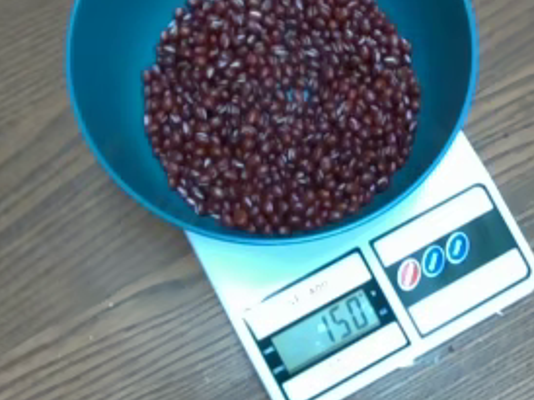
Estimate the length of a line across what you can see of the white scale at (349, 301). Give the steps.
Physical span ≈ 15.3 cm
Edges: (238, 331), (502, 197)
Span in the image = √((502 − 238)² + (331 − 197)²) = 296 px
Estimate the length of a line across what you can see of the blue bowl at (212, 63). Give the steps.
Physical span ≈ 16.8 cm
Edges: (67, 63), (478, 63)
Span in the image = 478 − 67 = 411 px
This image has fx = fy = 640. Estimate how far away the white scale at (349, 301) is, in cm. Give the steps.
Depth = focal length × physical span ÷ span in the image = 640 × 15.3 ÷ 296 = 33.1 cm
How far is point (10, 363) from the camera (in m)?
0.330
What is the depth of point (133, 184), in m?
0.255
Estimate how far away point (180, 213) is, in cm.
26.7
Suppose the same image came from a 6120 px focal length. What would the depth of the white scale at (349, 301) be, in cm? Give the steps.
Depth = focal length × physical span ÷ span in the image = 6120 × 15.3 ÷ 296 = 316.3 cm
